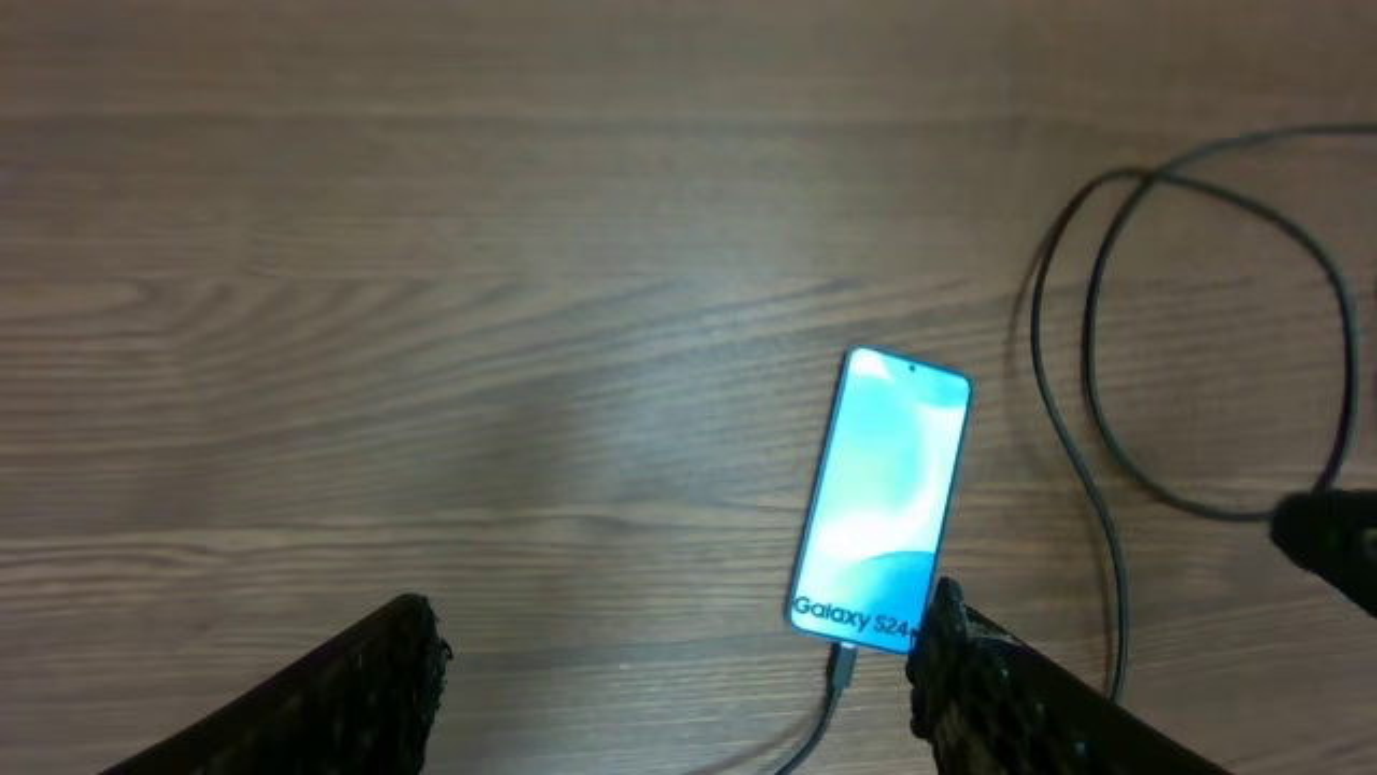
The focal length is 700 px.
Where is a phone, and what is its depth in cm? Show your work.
Position in the image: (891, 451)
Opposite edges: (848, 643), (912, 359)
Span in the image = √((912 - 848)² + (643 - 359)²) = 291 px
Real span ≈ 15.8 cm
Distance from the camera = focal length · real span / span in the image = 700 · 15.8 / 291 = 38.0 cm
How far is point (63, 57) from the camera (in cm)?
35.0
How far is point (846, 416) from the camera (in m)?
0.383
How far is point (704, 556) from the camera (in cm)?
37.3
